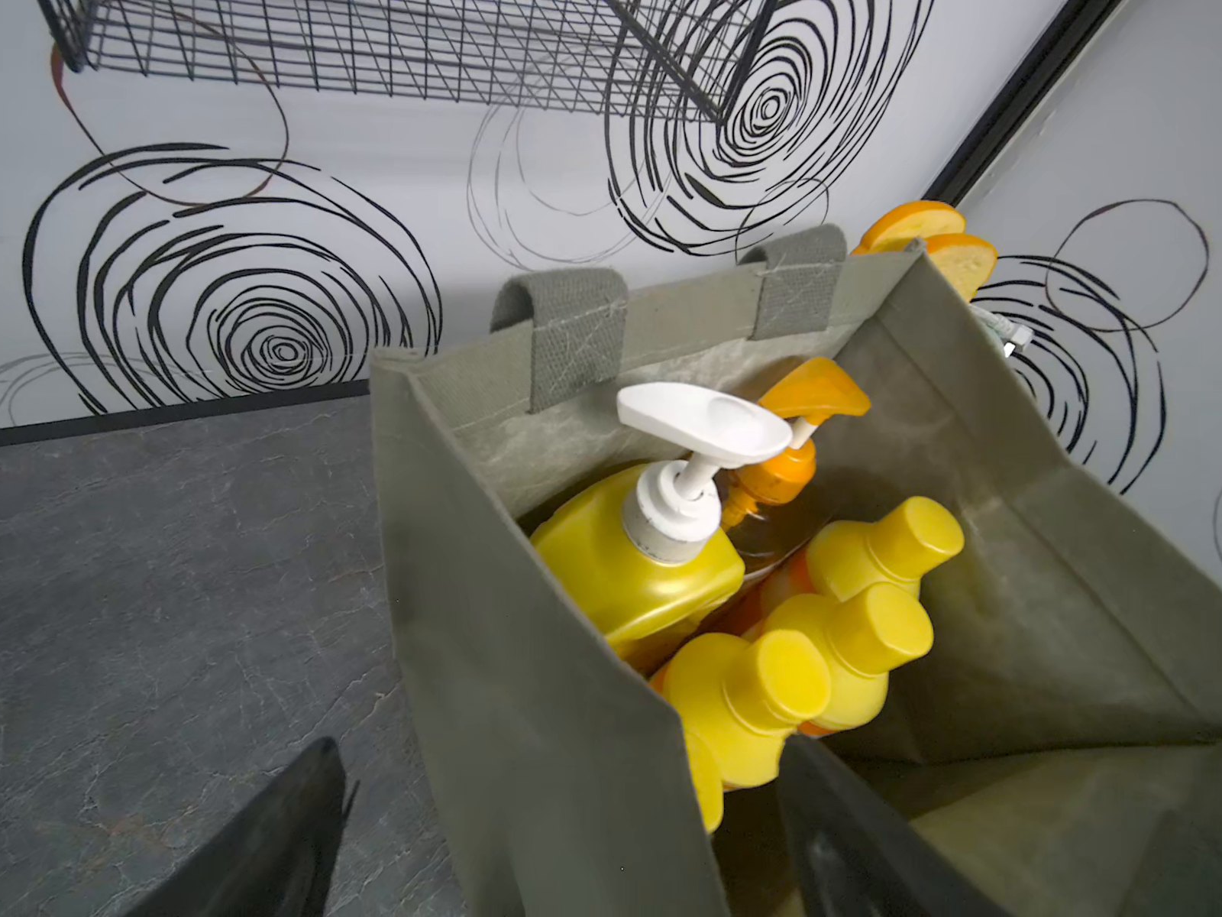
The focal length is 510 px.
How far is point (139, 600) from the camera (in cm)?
36.2
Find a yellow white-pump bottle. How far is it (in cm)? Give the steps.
Pixel: (634, 545)
Edges: (603, 479), (742, 564)
Size in the image = √((742 − 603)² + (564 − 479)²) = 163 px
Real size ≈ 6.9 cm
Distance = focal length × real size / size in the image = 510 × 6.9 / 163 = 21.6 cm
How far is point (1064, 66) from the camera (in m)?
0.52
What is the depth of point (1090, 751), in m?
0.19
